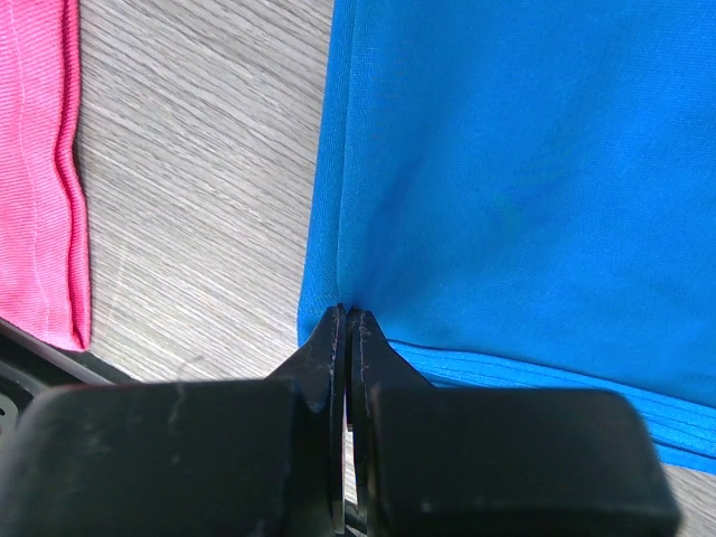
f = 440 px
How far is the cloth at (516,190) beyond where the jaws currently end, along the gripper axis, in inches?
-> 0.9 inches
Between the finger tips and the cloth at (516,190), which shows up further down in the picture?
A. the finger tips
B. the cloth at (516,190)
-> A
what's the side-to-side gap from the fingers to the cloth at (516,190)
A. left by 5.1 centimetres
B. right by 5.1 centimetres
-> B
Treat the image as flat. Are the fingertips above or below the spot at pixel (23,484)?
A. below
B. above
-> B
